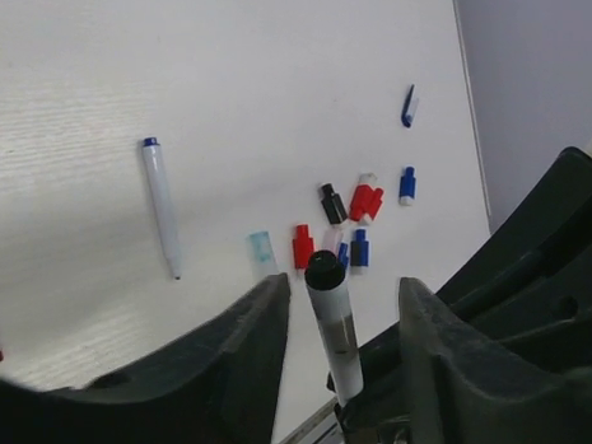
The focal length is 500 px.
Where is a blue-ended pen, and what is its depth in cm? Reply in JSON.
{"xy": [150, 150], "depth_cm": 28.6}
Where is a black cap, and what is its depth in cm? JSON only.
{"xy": [326, 271], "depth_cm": 12.2}
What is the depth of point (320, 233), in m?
0.410
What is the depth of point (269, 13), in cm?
37.5
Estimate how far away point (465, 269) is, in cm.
18.2
